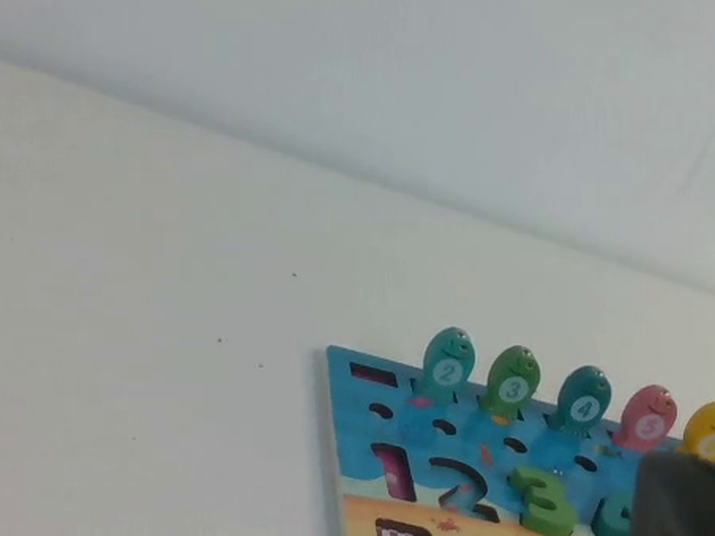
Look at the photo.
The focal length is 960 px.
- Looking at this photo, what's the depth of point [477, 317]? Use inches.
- About 23.8 in
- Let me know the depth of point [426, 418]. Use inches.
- About 18.1 in
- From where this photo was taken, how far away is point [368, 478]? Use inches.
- About 15.6 in
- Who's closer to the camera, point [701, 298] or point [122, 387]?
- Point [122, 387]
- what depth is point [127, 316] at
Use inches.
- About 17.9 in
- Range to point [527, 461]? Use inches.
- About 18.0 in
